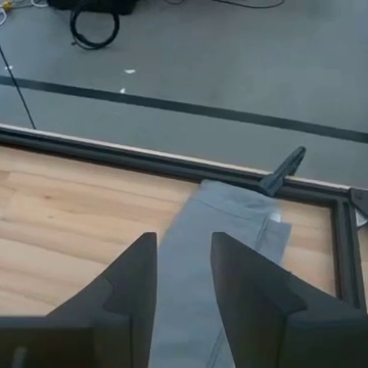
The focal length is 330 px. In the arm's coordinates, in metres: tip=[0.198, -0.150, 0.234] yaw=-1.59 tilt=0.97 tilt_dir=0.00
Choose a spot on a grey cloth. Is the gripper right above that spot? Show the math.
Grey cloth: pixel (190, 256)
Spot straight below the gripper: (177, 354)
Error right in the picture ≈ 0.018 m
Error up in the picture ≈ 0.100 m
Picture right, in the arm's axes = (cos(yaw), sin(yaw)) = (cos(-1.59), sin(-1.59)) = (-0.019, -1.000)
Picture up, in the arm's axes = (-sin(yaw), cos(yaw)) = (1.000, -0.019)
Move = error right × picture right + error up × picture up = 0.018 × (-0.019, -1.000) + 0.100 × (1.000, -0.019) = (0.100, -0.020) m
Target = tip + move = (0.198, -0.150) + (0.100, -0.020) = (0.298, -0.170) m
Length of the move = √(0.100² + (-0.020)²) = 0.102 m
Lined up (within 0.02 m)? 0.102 ≥ 0.02, so no
